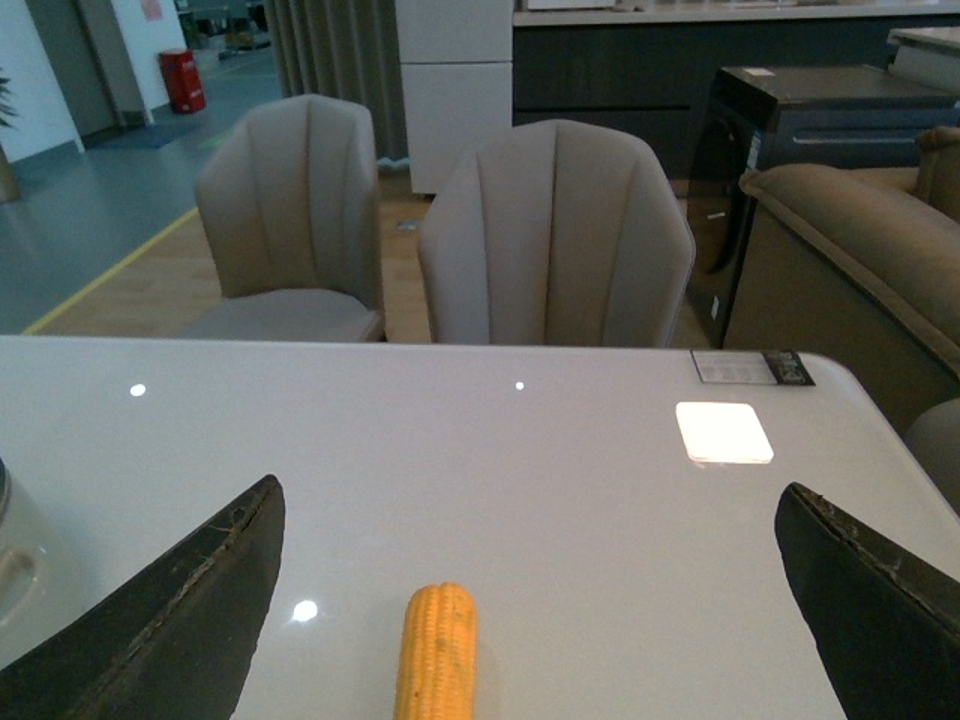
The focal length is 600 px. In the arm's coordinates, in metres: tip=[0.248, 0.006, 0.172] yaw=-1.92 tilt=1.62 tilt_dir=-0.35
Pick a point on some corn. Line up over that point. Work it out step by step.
Corn: pixel (437, 650)
Spot straight below the gripper: below the picture
Offset right in the picture ≈ -0.044 m
Offset up in the picture ≈ 0.174 m
Picture right, in the arm's axes = (cos(yaw), sin(yaw)) = (cos(-1.92), sin(-1.92)) = (-0.342, -0.940)
Picture up, in the arm's axes = (-sin(yaw), cos(yaw)) = (0.940, -0.342)
Move = offset right × picture right + offset up × picture up = -0.044 × (-0.342, -0.940) + 0.174 × (0.940, -0.342) = (0.179, -0.018) m
Target = tip + move = (0.248, 0.006) + (0.179, -0.018) = (0.427, -0.012) m
Length of the move = √(0.179² + (-0.018)²) = 0.180 m
Already lined up (within 0.02 m)? 0.180 ≥ 0.02, so no
